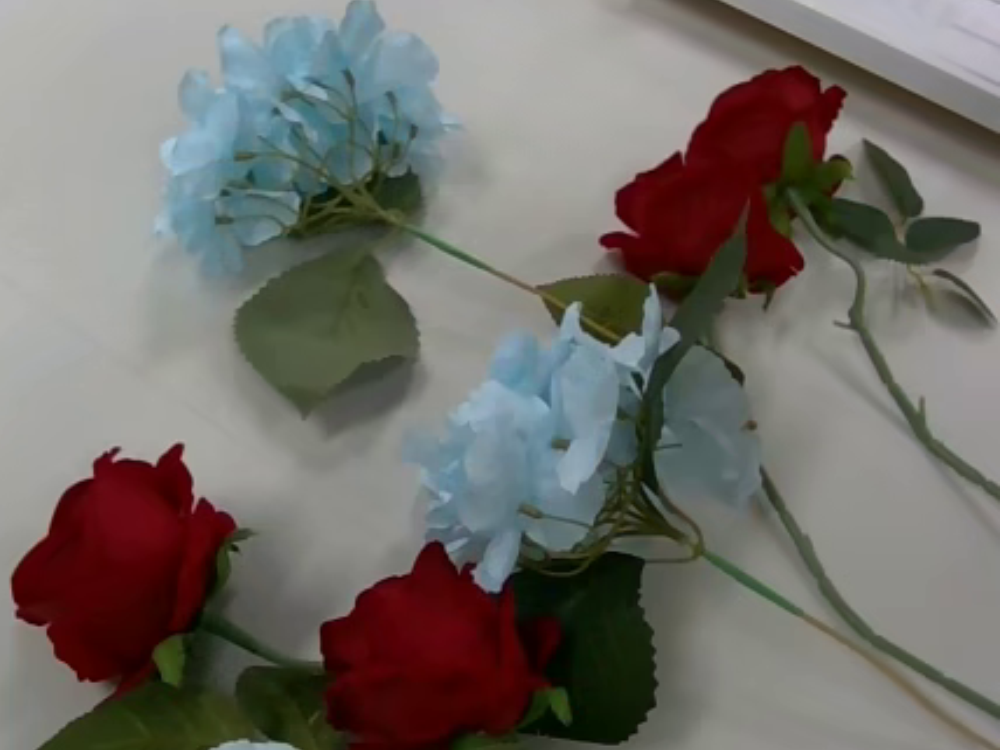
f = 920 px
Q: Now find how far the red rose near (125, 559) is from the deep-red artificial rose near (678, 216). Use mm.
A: 299 millimeters
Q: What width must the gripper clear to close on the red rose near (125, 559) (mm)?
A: 73 millimeters
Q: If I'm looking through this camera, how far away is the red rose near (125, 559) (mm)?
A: 299 millimeters
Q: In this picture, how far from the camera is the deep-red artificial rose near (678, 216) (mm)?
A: 438 millimeters
